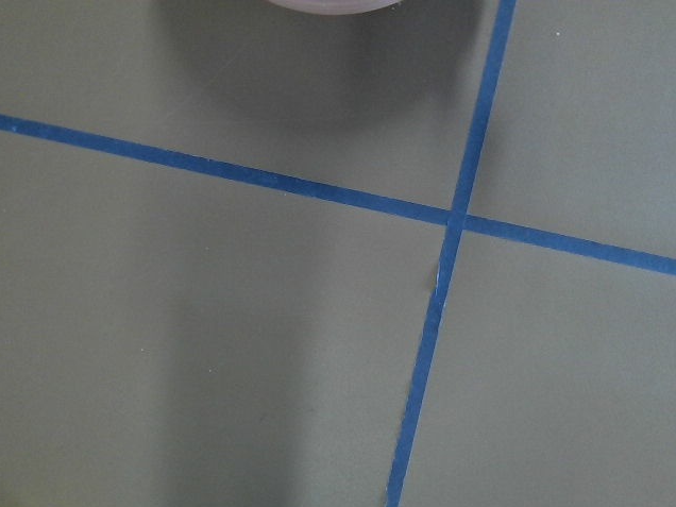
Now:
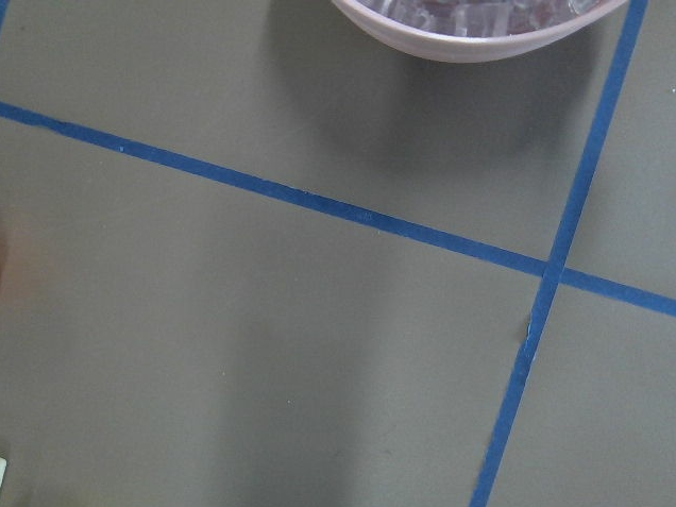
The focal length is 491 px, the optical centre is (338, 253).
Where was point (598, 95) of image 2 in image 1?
[487, 43]
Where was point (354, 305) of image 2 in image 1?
[267, 269]
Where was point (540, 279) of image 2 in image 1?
[445, 227]
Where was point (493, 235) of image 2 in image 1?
[397, 188]
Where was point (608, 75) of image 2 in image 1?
[495, 23]
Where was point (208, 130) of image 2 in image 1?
[103, 102]
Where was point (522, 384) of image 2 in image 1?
[435, 331]
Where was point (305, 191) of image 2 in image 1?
[208, 159]
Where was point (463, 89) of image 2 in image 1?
[357, 45]
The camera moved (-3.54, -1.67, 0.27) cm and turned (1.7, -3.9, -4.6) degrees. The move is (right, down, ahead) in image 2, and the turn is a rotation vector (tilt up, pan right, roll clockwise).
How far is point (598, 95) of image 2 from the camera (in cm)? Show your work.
Match in image 1: (487, 43)
Lens distortion: small
Corrected for the turn = (487, 43) rotated by (-1.7, 3.9, 4.6) degrees = (538, 69)
Disparity in x = 538 − 598 = -60 px
Pixels from centre = 538 − 338 = 200 px
Depth = (focal length × move right − pixels from centre × move ahead) / disparity = (491 × (-3.54) − 200 × 0.27) / (-60) = (-1738.14 − 54) / (-60) = -1792.14 / (-60) = 29.9 cm
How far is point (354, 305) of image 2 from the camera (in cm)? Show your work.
Match in image 1: (267, 269)
Lens distortion: small
Corrected for the turn = (267, 269) rotated by (-1.7, 3.9, 4.6) degrees = (299, 279)
Disparity in x = 299 − 354 = -55 px
Pixels from centre = 299 − 338 = -39 px
Depth = (focal length × move right − pixels from centre × move ahead) / disparity = (491 × (-3.54) − (-39) × 0.27) / (-55) = (-1738.14 − (-10.53)) / (-55) = -1727.61 / (-55) = 31.4 cm
